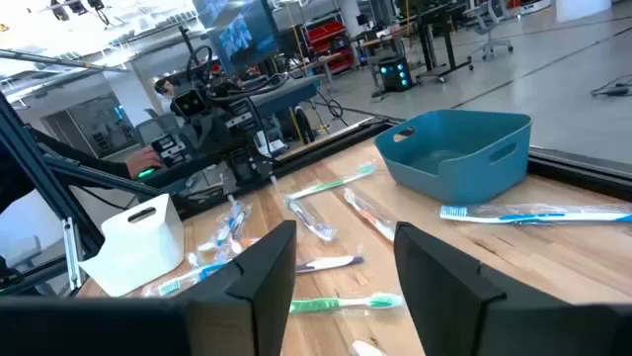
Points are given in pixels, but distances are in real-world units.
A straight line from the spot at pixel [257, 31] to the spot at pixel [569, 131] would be 2.3 m long.
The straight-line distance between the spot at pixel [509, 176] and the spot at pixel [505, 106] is 3.0 m.
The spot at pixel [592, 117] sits 2.2 m from the camera.
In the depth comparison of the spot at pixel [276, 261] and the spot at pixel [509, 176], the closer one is the spot at pixel [276, 261].
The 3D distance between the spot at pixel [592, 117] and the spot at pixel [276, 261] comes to 3.0 m.
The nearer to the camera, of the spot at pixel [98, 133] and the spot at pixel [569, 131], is the spot at pixel [569, 131].
